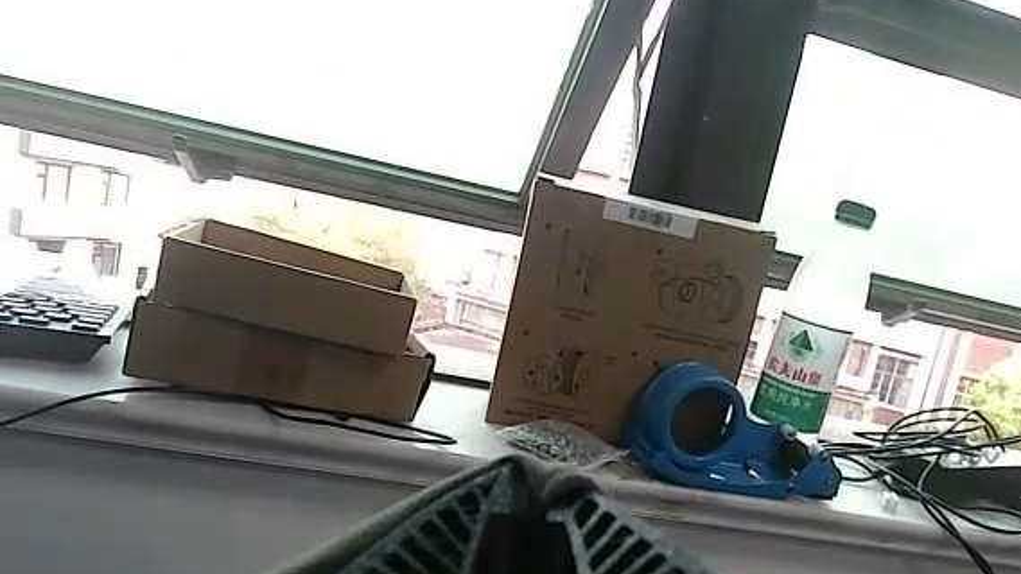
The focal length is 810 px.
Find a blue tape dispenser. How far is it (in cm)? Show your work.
Location: (720, 438)
Edges: (642, 390), (779, 497)
Size in pixels = sqrt((779 - 642)**2 + (497 - 390)**2) = 174 px
Physical size ~ 13.7 cm
Depth = focal length * physical size / size in pixels = 810 * 13.7 / 174 = 63.8 cm
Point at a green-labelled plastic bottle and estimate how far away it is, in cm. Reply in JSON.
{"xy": [806, 354], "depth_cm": 72.7}
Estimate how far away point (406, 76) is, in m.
0.876
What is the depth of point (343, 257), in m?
0.646
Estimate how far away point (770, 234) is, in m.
0.677
